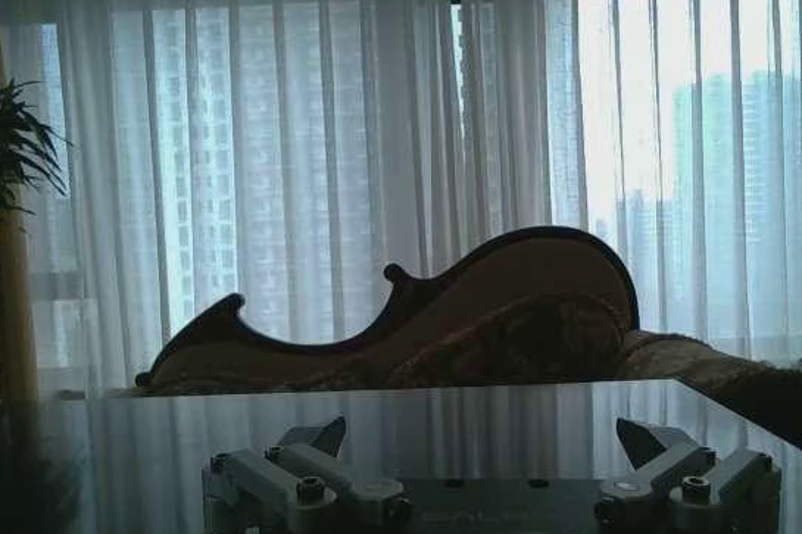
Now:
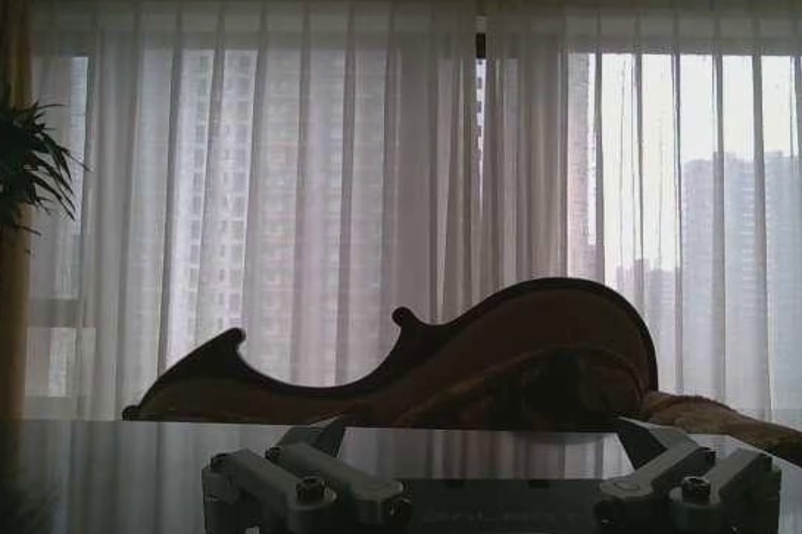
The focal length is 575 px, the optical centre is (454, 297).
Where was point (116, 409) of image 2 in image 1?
[128, 373]
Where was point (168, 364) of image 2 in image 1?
[172, 327]
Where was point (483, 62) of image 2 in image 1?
[458, 7]
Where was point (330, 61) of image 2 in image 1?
[303, 15]
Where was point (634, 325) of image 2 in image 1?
[615, 269]
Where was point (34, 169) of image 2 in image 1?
[19, 149]
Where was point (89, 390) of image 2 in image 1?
[98, 358]
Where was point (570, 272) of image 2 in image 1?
[554, 217]
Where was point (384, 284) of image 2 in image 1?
[375, 232]
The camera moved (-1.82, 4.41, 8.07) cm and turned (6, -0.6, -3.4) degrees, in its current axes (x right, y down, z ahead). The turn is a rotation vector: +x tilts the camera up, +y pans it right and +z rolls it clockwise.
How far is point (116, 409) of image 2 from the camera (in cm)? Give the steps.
Match in image 1: (128, 373)
Lens distortion: small
With the camera's turn undone = (128, 373) rotated by (-6, 0.6, 3.4) degrees = (124, 415)
Parallax in x = 124 - 116 = 8 px, too small to triangulate
Estimated depth ~ 236.6 cm
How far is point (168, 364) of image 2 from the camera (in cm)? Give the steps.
Match in image 1: (172, 327)
Lens distortion: small
With the camera's turn undone = (172, 327) rotated by (-6, 0.6, 3.4) degrees = (174, 371)
Parallax in y = 371 - 364 = 7 px, too small to triangulate
Estimated depth ~ 237.2 cm
